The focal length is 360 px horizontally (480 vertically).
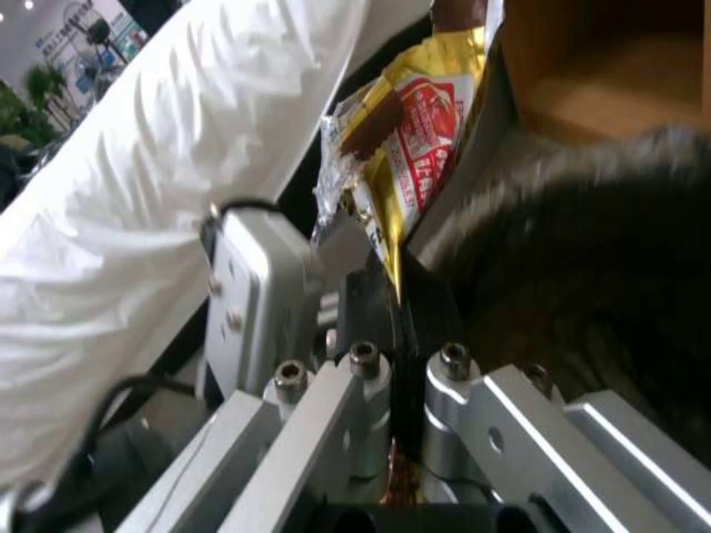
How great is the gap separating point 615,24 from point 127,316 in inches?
44.10

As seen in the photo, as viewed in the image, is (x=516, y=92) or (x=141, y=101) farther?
(x=516, y=92)

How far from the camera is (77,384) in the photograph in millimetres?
723

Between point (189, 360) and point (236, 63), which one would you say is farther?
point (189, 360)

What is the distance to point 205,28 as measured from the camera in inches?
22.96

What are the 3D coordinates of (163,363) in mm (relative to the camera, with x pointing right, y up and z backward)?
(-423, -158, -782)

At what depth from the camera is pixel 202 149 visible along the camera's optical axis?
611mm

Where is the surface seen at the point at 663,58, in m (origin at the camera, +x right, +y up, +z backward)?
(0.567, 0.291, -0.666)

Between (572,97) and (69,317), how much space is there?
3.424ft

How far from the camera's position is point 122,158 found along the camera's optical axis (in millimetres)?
602

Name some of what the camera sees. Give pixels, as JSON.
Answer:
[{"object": "crinkled gold-red wrapper", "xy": [403, 149]}]

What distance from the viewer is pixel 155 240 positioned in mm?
646

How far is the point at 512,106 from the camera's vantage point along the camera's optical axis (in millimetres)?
882

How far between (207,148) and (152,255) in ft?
0.609

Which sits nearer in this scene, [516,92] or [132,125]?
[132,125]

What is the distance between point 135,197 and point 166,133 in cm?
9.9

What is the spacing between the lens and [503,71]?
83.6cm

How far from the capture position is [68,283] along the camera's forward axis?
2.121ft
